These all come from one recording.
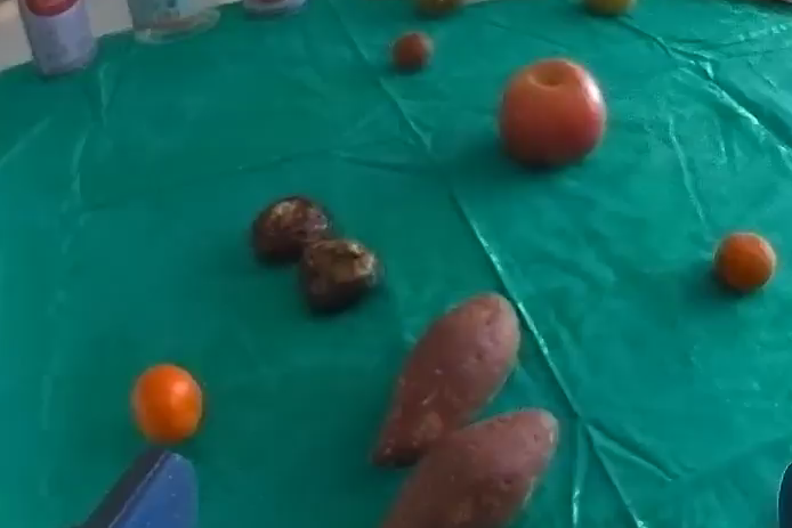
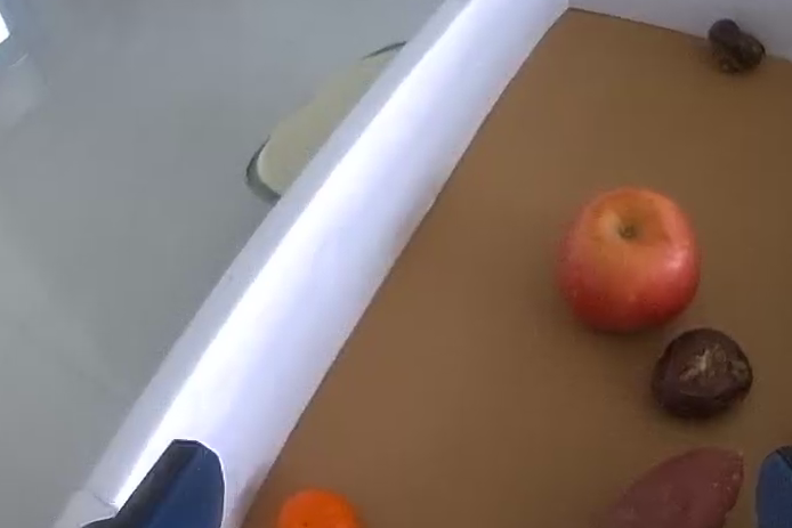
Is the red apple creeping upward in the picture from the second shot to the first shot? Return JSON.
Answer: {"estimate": "yes"}
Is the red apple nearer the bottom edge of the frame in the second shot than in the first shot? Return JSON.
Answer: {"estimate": "yes"}
